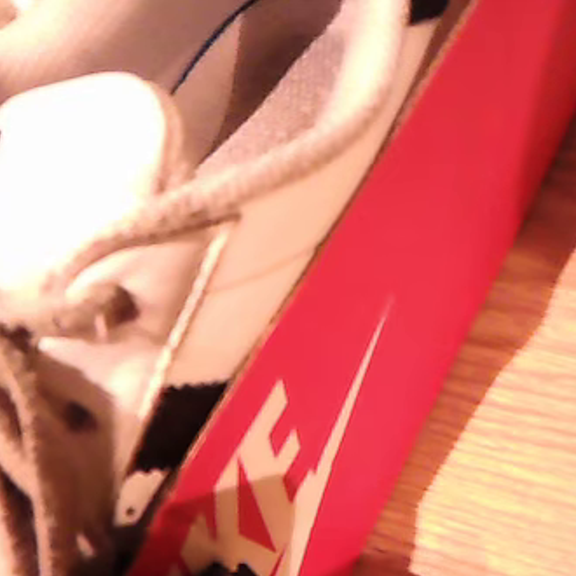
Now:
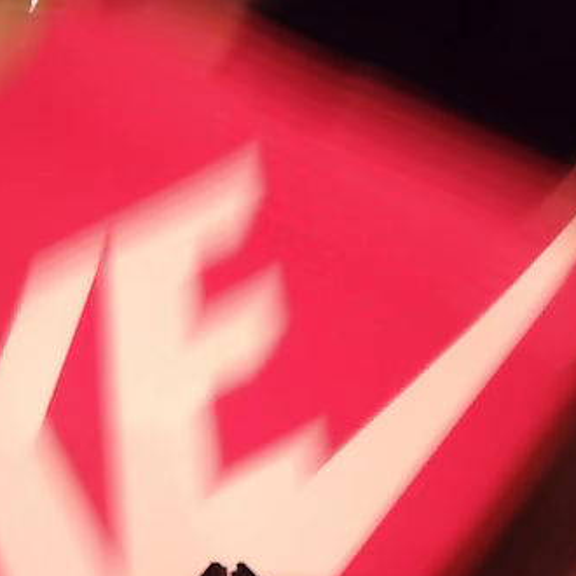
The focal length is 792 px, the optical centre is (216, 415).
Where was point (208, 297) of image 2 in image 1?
out of view
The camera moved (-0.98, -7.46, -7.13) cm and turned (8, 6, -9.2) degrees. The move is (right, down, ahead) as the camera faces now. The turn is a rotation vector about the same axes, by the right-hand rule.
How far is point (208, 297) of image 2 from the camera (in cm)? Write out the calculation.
Same point in image 1: out of view, so can't triangulate
Depth ≈ 22.7 cm
